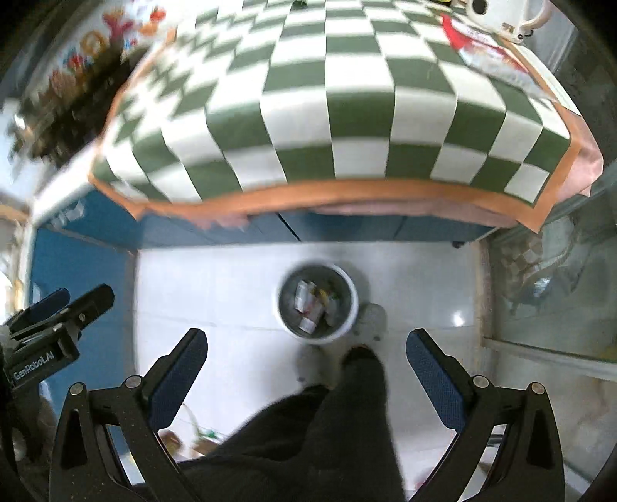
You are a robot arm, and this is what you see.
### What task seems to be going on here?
Someone seems to be using a gripper to clear rubbish into a bin.

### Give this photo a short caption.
Gripper above a small floor bin

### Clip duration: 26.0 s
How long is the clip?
The clip is 26.0 seconds long.

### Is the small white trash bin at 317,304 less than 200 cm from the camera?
Yes

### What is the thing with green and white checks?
It is a tablecloth covering a table.

